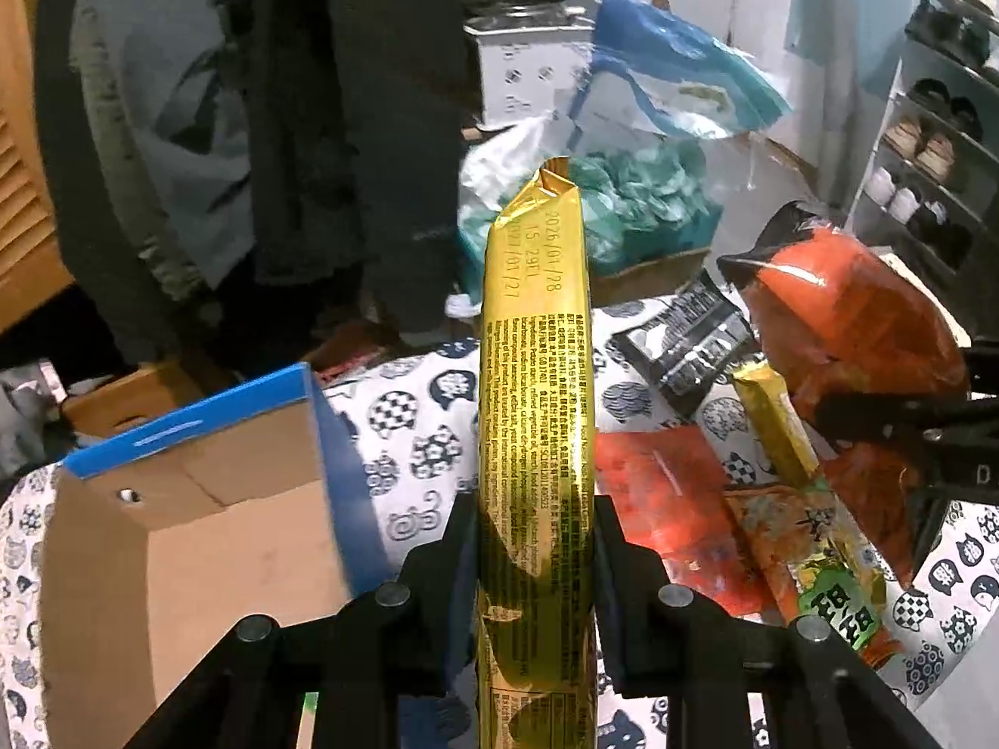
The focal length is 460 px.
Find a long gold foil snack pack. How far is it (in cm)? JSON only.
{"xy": [535, 422], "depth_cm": 11.3}
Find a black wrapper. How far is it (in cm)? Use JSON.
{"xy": [692, 347], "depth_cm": 34.5}
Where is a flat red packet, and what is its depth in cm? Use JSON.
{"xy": [658, 483], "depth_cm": 28.1}
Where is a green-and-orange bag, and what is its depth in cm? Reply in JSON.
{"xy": [828, 558], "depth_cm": 21.8}
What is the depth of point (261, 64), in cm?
33.3
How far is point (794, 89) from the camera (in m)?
1.245
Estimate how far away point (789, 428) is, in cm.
31.0
